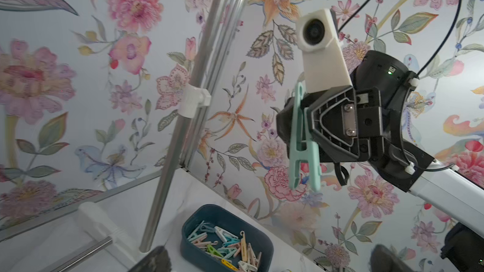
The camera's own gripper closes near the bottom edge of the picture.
The TCP, moving up or down in the tool frame to center on the mint clothespin, needs to go 2.1 cm up.
In the photo, the mint clothespin is found to the right of the gripper.
In the pointing direction, the distance still to close between the jaws and the mint clothespin is 7.2 cm.
